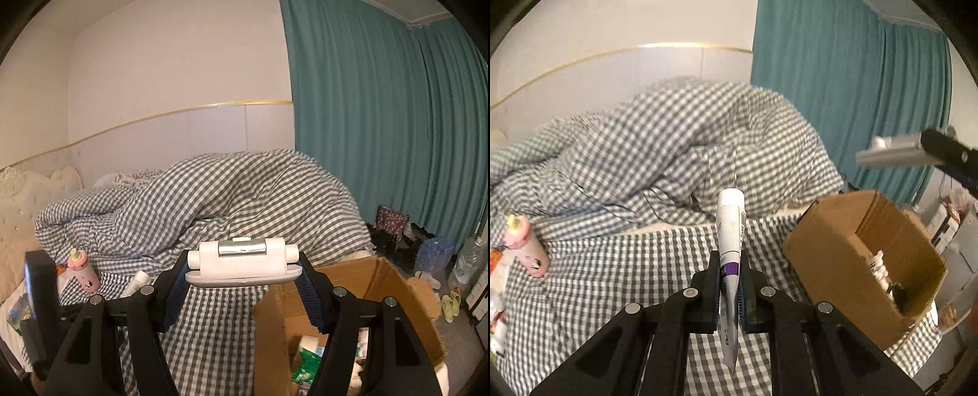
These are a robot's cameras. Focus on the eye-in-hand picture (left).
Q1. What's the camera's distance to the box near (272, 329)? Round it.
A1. 0.25 m

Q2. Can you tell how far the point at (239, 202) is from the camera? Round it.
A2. 0.52 m

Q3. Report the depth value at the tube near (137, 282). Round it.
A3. 0.22 m

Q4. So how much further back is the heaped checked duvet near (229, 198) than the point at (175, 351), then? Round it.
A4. 0.20 m

